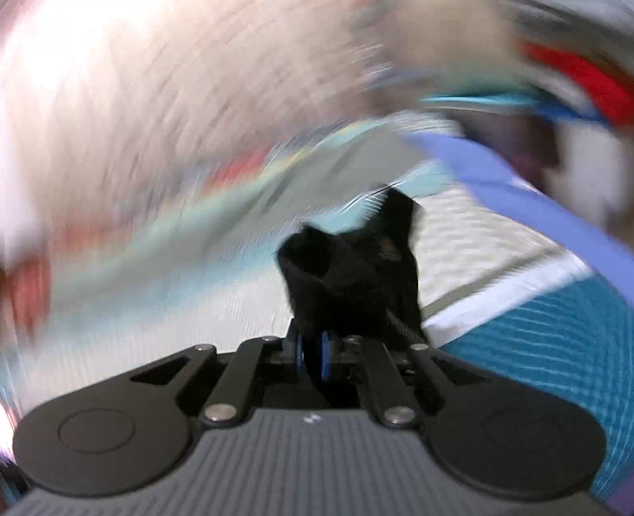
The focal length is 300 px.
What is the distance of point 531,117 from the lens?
1.323 feet

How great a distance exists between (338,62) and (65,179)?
129.6 cm

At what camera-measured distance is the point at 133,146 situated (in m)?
0.97

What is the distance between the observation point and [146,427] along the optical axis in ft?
0.16

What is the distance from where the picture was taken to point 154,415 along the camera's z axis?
2.02 inches

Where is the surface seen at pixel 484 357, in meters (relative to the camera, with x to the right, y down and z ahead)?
(0.149, 0.088, 0.230)

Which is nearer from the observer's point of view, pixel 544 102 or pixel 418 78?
pixel 544 102

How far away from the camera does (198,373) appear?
73 millimetres

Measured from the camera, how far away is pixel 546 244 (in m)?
0.31

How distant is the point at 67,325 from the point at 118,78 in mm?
953

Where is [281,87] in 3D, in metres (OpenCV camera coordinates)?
(-0.145, -0.690, 1.081)

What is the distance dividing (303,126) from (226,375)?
120.7 centimetres

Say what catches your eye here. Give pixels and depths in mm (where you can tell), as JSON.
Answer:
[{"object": "pants", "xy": [358, 273]}, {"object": "blue sheet", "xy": [561, 220], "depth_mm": 315}]

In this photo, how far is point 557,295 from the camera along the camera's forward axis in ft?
0.81

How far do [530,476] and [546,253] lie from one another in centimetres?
36.7

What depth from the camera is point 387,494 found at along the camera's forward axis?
3.6 centimetres

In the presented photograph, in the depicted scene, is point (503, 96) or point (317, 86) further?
point (317, 86)

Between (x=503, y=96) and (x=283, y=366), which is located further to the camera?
(x=503, y=96)
